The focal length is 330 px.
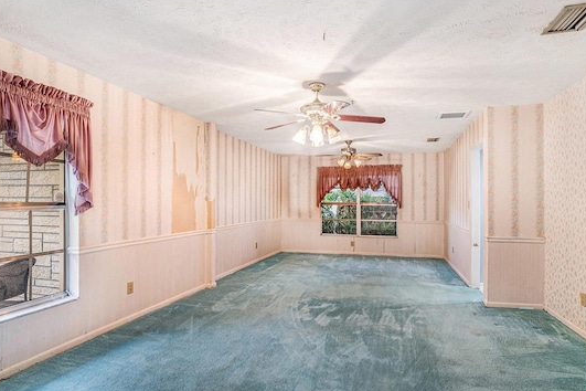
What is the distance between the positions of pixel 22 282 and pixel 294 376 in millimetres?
2303

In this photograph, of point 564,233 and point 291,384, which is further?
point 564,233

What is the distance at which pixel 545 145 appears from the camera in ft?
12.2

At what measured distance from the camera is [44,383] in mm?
2335

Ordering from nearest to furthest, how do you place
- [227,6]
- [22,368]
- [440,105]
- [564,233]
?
1. [227,6]
2. [22,368]
3. [564,233]
4. [440,105]

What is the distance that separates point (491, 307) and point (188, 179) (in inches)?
164

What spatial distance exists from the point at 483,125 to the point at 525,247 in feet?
5.14

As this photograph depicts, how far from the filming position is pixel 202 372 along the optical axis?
2420 mm

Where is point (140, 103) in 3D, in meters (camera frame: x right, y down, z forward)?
(-1.67, -1.01, 3.80)

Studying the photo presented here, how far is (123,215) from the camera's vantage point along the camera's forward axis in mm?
3532

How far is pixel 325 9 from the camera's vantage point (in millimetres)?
2060

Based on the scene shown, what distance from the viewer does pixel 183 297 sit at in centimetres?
433

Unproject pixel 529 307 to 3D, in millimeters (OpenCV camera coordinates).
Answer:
(2785, 1323, 3720)

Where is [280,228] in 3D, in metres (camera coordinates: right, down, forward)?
(-0.30, 0.85, 8.49)

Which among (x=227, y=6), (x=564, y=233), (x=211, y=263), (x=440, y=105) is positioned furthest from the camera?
(x=211, y=263)

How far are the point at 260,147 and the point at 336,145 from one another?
1622 mm

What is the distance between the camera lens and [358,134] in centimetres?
556

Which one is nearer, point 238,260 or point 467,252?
point 467,252

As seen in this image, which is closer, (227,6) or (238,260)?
(227,6)

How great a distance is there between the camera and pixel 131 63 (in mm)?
2917

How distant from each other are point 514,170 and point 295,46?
3.08 m

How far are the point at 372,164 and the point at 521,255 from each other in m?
4.44

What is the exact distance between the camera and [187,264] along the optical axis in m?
4.49
